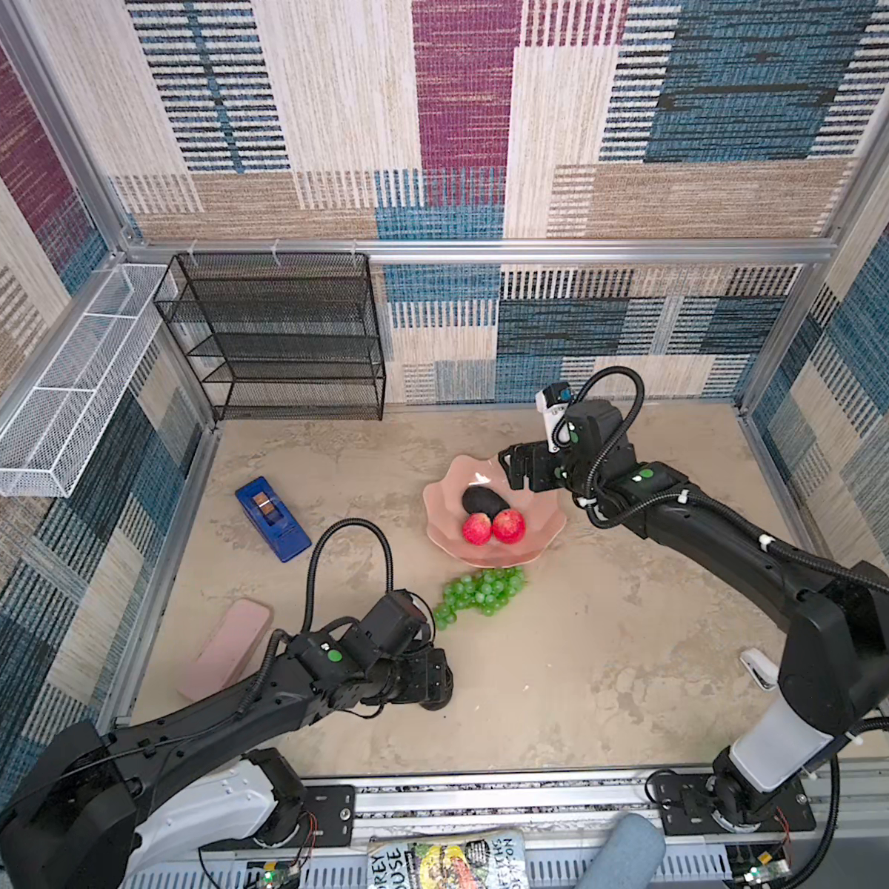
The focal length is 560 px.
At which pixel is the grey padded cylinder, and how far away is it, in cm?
(631, 852), 69.6 cm
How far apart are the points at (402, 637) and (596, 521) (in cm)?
26.3
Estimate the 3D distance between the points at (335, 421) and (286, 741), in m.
0.633
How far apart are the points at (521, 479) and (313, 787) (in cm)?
50.9
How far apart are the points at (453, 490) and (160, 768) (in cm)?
66.8
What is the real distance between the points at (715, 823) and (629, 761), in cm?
12.2
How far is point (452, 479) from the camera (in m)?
1.053
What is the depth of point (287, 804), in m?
0.655
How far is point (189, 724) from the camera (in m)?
0.481
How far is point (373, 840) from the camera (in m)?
0.730
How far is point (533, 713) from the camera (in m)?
0.837
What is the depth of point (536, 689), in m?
0.857
